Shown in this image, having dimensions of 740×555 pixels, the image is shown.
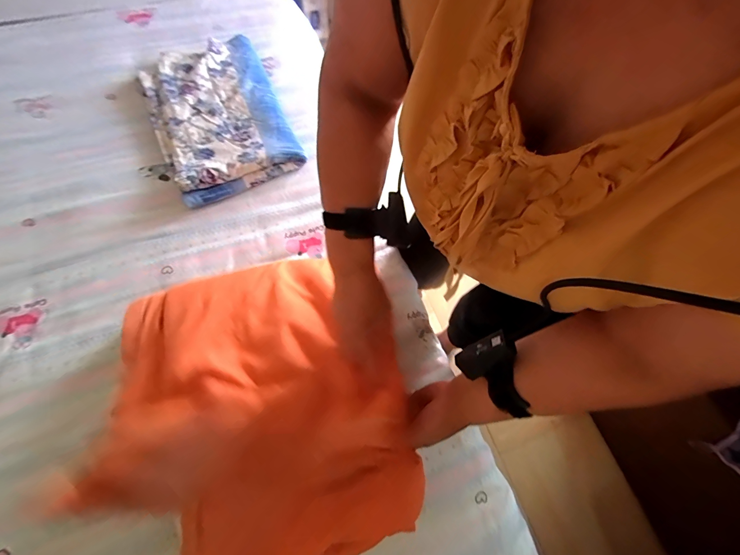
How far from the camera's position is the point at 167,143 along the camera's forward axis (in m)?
0.877

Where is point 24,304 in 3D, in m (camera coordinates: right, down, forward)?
(-0.765, 0.060, 0.745)

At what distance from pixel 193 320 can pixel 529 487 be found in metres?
1.176

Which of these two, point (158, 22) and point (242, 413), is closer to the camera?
point (242, 413)

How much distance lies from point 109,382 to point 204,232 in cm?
37.3

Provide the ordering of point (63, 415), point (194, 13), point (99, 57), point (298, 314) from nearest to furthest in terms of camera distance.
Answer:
point (298, 314) → point (63, 415) → point (99, 57) → point (194, 13)

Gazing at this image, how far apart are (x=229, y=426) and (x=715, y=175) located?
1.591ft

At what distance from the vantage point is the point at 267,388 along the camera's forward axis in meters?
0.460

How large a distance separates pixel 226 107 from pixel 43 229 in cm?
53.9

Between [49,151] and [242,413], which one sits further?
[49,151]

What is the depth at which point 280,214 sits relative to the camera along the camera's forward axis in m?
0.850

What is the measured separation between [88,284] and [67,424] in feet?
0.977

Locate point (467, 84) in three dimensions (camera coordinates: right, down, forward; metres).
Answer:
(0.065, -0.129, 0.224)

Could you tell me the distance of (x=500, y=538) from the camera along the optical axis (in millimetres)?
612

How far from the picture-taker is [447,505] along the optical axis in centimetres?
62.8

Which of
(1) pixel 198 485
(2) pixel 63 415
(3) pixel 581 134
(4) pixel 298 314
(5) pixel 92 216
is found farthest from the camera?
(5) pixel 92 216

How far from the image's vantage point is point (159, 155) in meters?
0.933

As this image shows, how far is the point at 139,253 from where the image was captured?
2.635 feet

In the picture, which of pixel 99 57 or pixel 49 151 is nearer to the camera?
pixel 49 151

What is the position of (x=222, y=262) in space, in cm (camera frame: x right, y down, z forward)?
(-34.7, -3.4, 79.1)

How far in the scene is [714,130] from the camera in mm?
140

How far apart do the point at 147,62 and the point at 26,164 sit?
0.461m

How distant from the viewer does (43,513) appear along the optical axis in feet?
1.920
